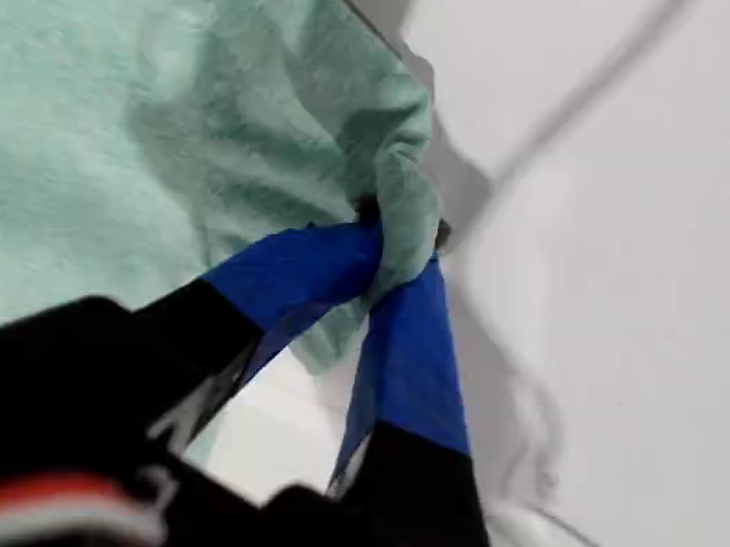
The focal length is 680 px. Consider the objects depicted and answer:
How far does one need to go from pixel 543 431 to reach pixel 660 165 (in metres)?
0.10

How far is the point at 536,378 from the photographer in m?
0.23

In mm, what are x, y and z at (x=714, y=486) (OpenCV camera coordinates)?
(119, 73, 230)

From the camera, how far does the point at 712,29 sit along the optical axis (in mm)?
167

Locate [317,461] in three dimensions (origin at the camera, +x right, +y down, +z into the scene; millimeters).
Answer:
(-19, 76, 276)

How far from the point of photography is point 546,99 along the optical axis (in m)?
0.18

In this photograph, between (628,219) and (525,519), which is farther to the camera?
(525,519)

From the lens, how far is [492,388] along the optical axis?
23.4 cm

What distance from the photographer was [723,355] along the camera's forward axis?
0.21m

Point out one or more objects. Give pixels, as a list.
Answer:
- cloth (153, 93)

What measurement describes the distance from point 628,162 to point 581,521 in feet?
0.46

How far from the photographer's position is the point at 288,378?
258 mm

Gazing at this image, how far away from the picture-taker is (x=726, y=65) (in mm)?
170

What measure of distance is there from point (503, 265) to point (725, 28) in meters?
0.09

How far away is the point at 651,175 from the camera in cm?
18.5
